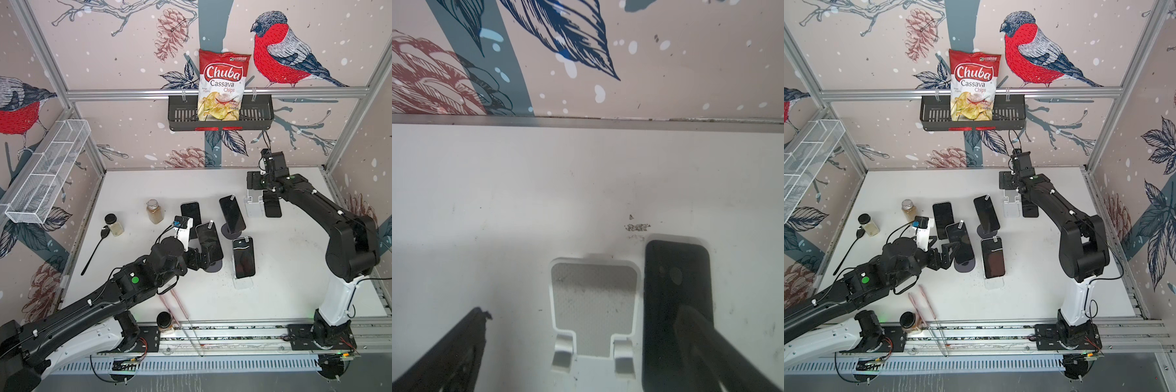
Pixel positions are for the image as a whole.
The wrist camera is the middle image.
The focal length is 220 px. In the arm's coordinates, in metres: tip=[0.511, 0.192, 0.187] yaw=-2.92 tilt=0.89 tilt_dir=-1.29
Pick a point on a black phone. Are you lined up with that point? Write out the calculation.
Black phone: at (676, 288)
Where the gripper would land, going straight down: (588, 310)
Gap right in the image ≈ 0.095 m
Gap up in the image ≈ 0.017 m
Image right, in the arm's axes = (cos(yaw), sin(yaw)) = (cos(-2.92), sin(-2.92)) = (-0.976, -0.220)
Image up, in the arm's axes = (-sin(yaw), cos(yaw)) = (0.220, -0.976)
Move = gap right × image right + gap up × image up = 0.095 × (-0.976, -0.220) + 0.017 × (0.220, -0.976) = (-0.089, -0.037) m
New position = tip + move = (0.511, 0.192) + (-0.089, -0.037) = (0.422, 0.155) m
Distance to move = √((-0.089)² + (-0.037)²) = 0.096 m
Lined up (within 0.02 m)? 0.096 ≥ 0.02, so no
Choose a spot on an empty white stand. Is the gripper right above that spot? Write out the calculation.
Empty white stand: at (593, 298)
Where the gripper would land, going straight down: (588, 310)
Gap right in the image ≈ 0.005 m
Gap up in the image ≈ 0.008 m
Image right, in the arm's axes = (cos(yaw), sin(yaw)) = (cos(-2.92), sin(-2.92)) = (-0.976, -0.220)
Image up, in the arm's axes = (-sin(yaw), cos(yaw)) = (0.220, -0.976)
Move = gap right × image right + gap up × image up = 0.005 × (-0.976, -0.220) + 0.008 × (0.220, -0.976) = (-0.003, -0.009) m
New position = tip + move = (0.511, 0.192) + (-0.003, -0.009) = (0.508, 0.183) m
Distance to move = √((-0.003)² + (-0.009)²) = 0.009 m
Lined up (within 0.02 m)? 0.009 < 0.02, so yes
